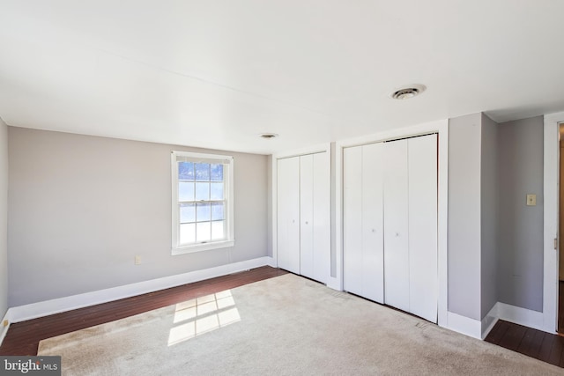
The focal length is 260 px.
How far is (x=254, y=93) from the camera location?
202 centimetres

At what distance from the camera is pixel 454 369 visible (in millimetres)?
2086

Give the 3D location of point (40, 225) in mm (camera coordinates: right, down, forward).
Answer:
(-2845, 447, 3104)

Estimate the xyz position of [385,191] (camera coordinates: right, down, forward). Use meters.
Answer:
(1.31, 0.04, 3.32)

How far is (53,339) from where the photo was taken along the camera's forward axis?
2.54 meters

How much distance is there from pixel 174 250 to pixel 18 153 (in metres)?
2.20

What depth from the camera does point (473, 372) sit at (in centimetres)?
205

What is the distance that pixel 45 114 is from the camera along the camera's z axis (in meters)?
2.52

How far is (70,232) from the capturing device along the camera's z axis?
10.7ft

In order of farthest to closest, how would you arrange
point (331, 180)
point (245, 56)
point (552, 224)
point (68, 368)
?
point (331, 180) > point (552, 224) > point (68, 368) > point (245, 56)

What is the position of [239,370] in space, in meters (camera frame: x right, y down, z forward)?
(-0.34, 1.46, 2.11)

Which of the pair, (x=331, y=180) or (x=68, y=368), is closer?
(x=68, y=368)

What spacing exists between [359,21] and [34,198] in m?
3.84

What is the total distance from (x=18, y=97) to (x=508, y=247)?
4.82 metres

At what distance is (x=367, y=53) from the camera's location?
1.43 m

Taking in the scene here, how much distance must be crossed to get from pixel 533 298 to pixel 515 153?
1.53 meters

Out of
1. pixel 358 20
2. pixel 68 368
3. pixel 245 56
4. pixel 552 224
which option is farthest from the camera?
pixel 552 224

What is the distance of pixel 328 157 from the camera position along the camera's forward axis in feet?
13.1

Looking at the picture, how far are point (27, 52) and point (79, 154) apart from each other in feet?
7.61

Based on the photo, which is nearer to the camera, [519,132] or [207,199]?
[519,132]

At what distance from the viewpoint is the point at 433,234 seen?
2885 millimetres

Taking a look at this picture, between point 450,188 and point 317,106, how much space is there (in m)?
1.63

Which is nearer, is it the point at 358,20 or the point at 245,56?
the point at 358,20
